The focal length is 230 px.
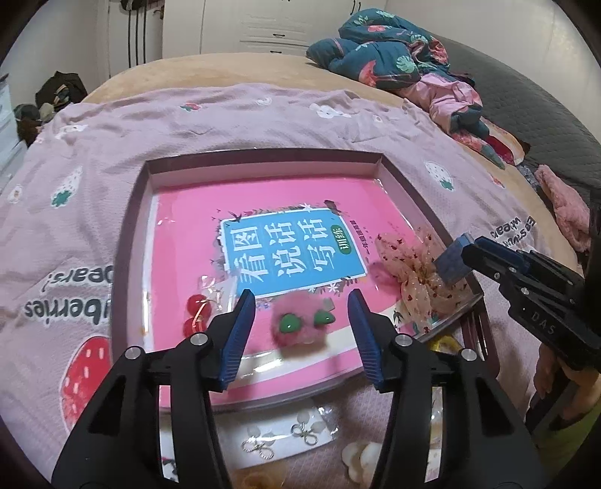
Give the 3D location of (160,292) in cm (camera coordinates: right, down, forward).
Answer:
(-11.1, 4.2, 15.7)

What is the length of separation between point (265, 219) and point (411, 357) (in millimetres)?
183

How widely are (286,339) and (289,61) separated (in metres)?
1.36

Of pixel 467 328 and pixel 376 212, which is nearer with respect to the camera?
pixel 467 328

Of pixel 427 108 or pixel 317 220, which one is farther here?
pixel 427 108

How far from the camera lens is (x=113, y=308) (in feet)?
0.35

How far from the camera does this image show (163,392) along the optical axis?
0.11 meters

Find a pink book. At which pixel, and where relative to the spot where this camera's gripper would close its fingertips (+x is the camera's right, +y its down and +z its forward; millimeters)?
(180, 211), offset (-120, -64, 79)

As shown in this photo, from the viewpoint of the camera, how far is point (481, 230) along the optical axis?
0.29 metres

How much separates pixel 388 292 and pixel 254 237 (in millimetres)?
133

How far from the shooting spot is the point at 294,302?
146 mm

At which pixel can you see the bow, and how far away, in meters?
[409, 278], 0.185 meters

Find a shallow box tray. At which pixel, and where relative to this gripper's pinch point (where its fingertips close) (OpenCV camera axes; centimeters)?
(263,160), offset (-4.1, -12.5, 11.9)

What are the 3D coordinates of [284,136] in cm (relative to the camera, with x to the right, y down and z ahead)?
(-2.3, -15.2, 31.8)

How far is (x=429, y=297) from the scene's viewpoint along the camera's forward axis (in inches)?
7.11

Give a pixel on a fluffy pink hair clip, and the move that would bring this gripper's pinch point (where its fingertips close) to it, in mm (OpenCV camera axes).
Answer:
(301, 325), offset (1, 19, 8)

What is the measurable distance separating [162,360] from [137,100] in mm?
556

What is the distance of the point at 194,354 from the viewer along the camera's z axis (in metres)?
0.07

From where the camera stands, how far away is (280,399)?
103 millimetres

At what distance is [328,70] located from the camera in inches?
39.73

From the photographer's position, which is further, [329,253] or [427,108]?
[427,108]
